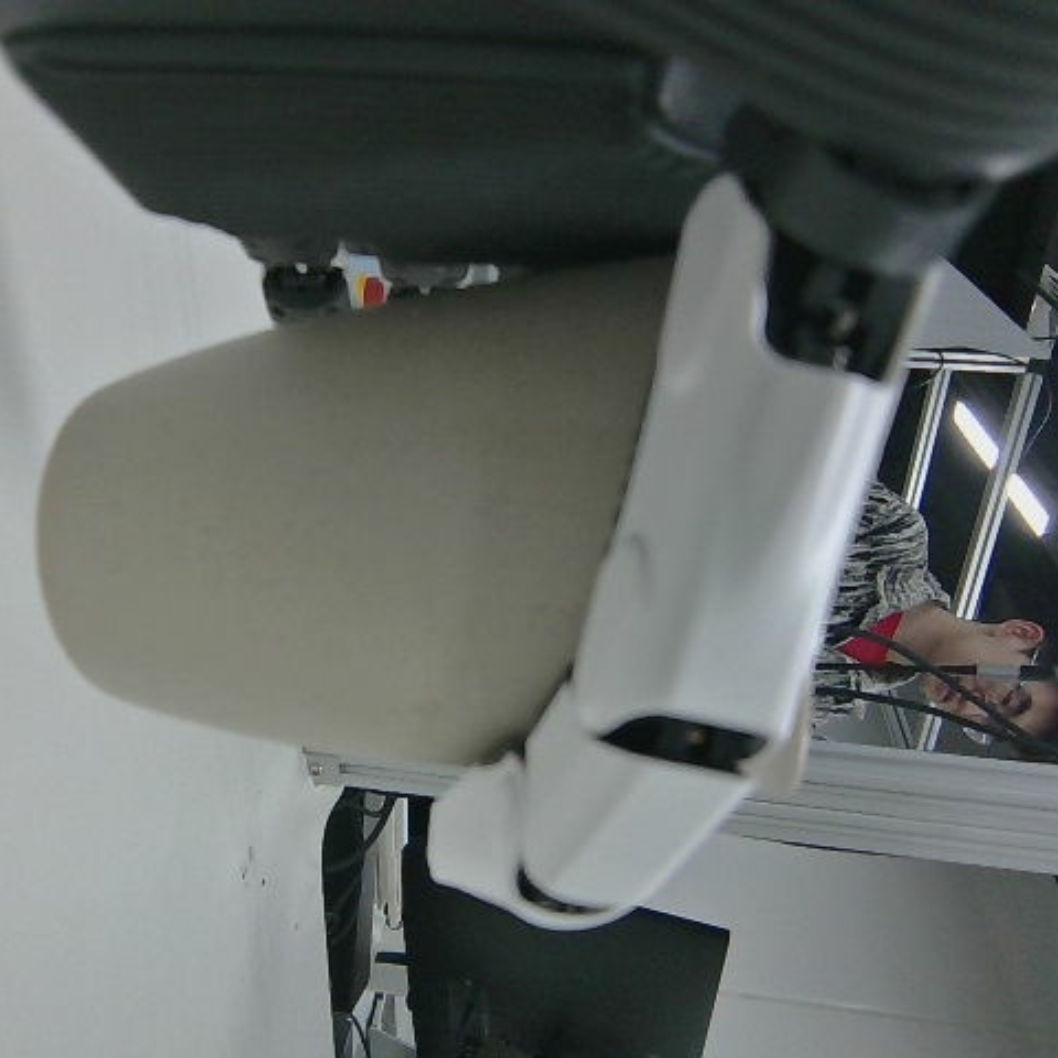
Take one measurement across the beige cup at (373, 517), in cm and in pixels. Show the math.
Actual size: about 5.5 cm
Opposite edges: (337, 318), (417, 760)
Size in pixels = sqrt((417 - 337)^2 + (760 - 318)^2) = 449 px
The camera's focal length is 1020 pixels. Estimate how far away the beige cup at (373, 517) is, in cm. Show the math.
Depth = focal length * actual size / size in pixels = 1020 * 5.5 / 449 = 12.5 cm
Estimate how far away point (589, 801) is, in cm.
9.5
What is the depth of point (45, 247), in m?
0.333
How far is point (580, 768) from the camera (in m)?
0.095
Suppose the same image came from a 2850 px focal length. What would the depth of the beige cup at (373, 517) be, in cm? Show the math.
Depth = focal length * actual size / size in pixels = 2850 * 5.5 / 449 = 34.9 cm
